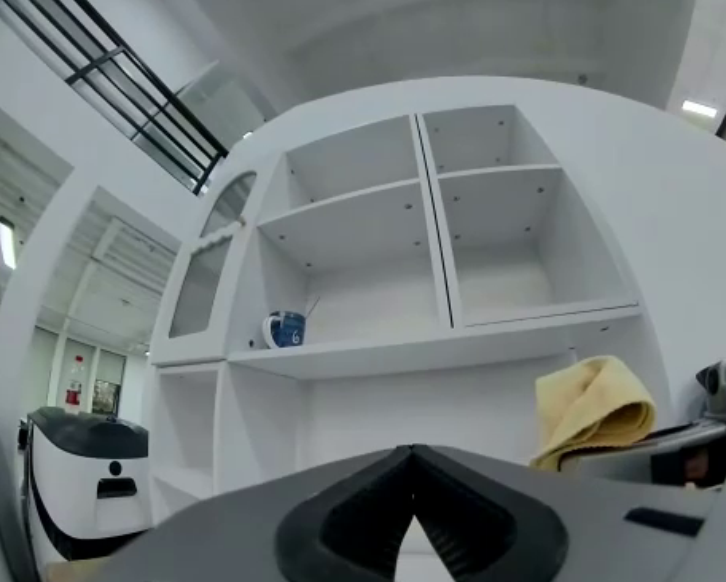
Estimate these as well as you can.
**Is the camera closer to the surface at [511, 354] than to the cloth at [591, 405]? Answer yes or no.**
No

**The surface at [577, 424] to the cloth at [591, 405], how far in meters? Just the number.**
0.015

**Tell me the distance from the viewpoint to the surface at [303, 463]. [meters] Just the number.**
0.517

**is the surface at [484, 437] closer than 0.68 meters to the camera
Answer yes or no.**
Yes

